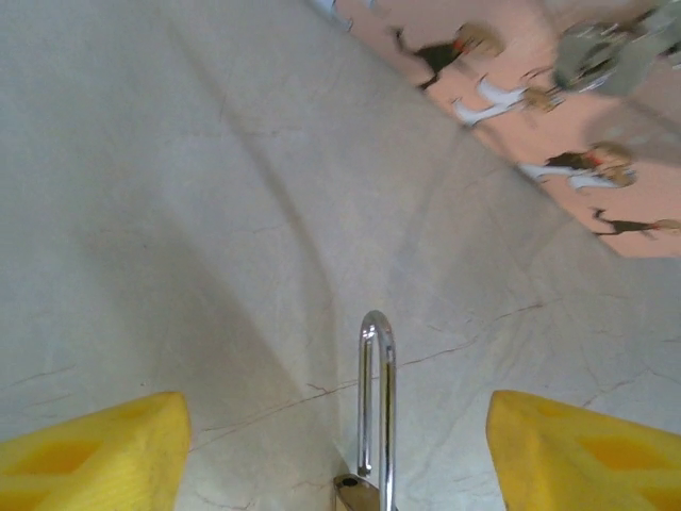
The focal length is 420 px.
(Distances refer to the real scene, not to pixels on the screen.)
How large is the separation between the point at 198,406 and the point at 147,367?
0.017 meters

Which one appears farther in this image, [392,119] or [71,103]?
[392,119]

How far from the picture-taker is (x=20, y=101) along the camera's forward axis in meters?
0.097

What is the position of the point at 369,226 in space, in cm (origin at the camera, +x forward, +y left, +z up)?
(13.6, -1.1, 1.0)

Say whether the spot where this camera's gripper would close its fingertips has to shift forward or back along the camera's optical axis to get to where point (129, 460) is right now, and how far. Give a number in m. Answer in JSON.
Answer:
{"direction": "back", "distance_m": 0.026}

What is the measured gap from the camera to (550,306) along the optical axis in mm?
171

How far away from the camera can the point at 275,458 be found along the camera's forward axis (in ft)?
0.403

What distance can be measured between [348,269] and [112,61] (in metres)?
0.086

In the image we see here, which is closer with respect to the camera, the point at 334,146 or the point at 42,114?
the point at 42,114

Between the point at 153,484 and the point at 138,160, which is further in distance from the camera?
the point at 138,160

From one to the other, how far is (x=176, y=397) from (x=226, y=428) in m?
0.036

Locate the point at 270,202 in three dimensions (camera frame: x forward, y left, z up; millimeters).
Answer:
(122, 19, 16)

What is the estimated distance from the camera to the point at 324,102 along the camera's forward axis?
0.129 meters

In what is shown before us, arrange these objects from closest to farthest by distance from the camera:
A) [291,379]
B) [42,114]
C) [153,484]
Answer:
[153,484] → [42,114] → [291,379]

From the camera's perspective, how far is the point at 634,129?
11.6cm

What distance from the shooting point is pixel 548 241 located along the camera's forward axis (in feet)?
0.560

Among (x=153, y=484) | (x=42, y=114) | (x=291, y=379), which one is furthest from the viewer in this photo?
(x=291, y=379)

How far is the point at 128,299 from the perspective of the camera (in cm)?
10.7

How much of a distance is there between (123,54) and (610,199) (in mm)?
165

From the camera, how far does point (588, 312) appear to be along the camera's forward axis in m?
0.181

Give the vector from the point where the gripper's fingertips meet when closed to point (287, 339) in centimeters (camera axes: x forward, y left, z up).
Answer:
(3.2, 1.5, 1.1)

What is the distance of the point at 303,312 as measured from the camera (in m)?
0.126

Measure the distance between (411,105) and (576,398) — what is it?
141 mm

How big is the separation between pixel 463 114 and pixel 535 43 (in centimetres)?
4.2

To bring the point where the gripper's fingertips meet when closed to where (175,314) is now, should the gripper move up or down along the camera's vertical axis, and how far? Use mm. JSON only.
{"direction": "up", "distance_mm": 20}

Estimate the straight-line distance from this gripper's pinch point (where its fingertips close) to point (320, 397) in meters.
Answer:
0.037

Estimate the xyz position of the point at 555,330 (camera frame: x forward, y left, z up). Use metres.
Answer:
(0.172, -0.092, -0.031)
